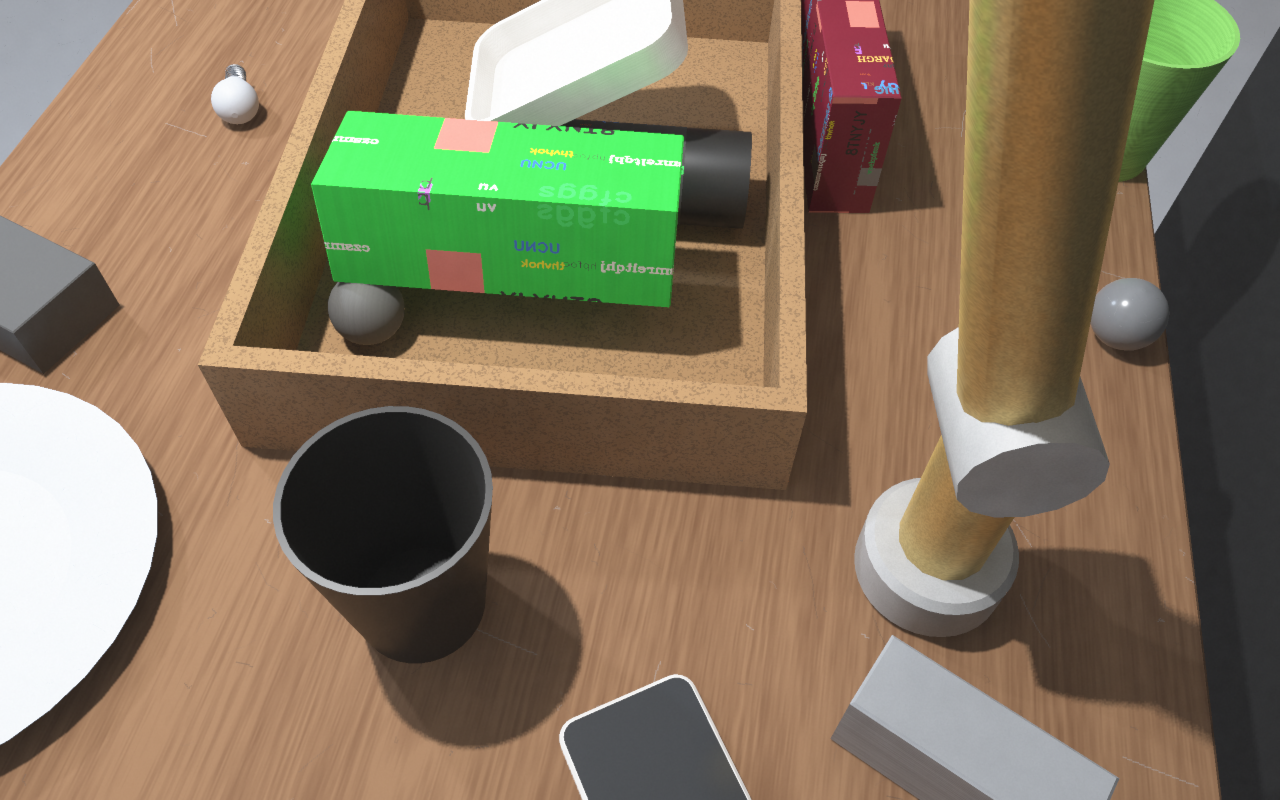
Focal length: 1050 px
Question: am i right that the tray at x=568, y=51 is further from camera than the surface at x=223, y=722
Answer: yep

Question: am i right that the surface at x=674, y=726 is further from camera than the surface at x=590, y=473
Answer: nope

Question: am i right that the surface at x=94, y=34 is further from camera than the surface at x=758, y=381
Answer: yep

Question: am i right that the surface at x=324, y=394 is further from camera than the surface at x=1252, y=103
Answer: nope

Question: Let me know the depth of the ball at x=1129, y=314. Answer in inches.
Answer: 23.6in

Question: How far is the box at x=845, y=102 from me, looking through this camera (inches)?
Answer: 24.3in

